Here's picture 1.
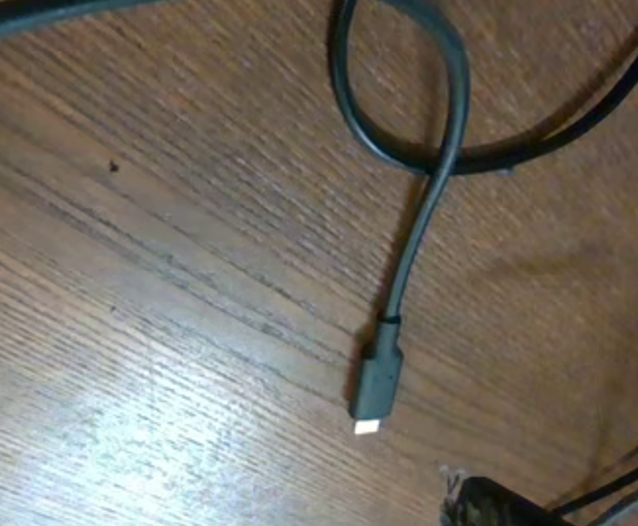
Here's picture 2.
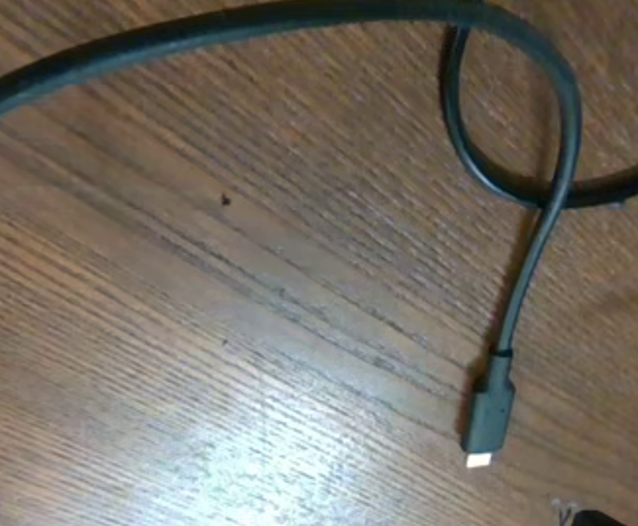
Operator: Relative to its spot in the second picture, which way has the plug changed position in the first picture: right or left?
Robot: left
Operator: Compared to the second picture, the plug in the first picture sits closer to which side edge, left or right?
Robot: left
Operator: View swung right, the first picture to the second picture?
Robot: no
